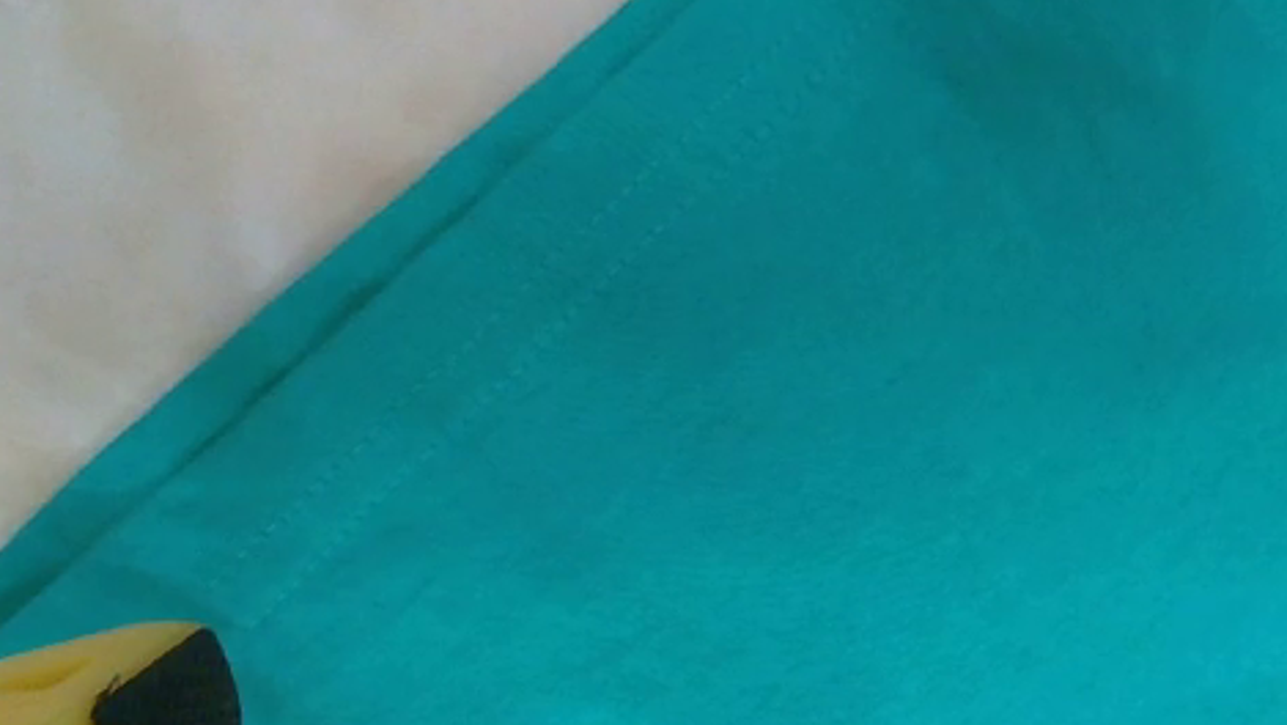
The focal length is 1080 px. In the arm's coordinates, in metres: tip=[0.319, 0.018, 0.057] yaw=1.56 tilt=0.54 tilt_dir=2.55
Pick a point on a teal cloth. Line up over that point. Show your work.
Teal cloth: pixel (1066, 284)
Going straight down, the gripper lands at: (654, 559)
Error right in the image ≈ 0.059 m
Error up in the image ≈ 0.035 m
Image right, in the arm's axes = (cos(yaw), sin(yaw)) = (cos(1.56), sin(1.56)) = (0.011, 1.000)
Image up, in the arm's axes = (-sin(yaw), cos(yaw)) = (-1.000, 0.011)
Move = error right * image right + error up * image up = 0.059 * (0.011, 1.000) + 0.035 * (-1.000, 0.011) = (-0.034, 0.059) m
Goal = tip + move = (0.319, 0.018) + (-0.034, 0.059) = (0.285, 0.077) m
Distance to move = sqrt((-0.034)^2 + 0.059^2) = 0.068 m
Lined up before the move (within 0.02 m)? 0.068 >= 0.02, so no
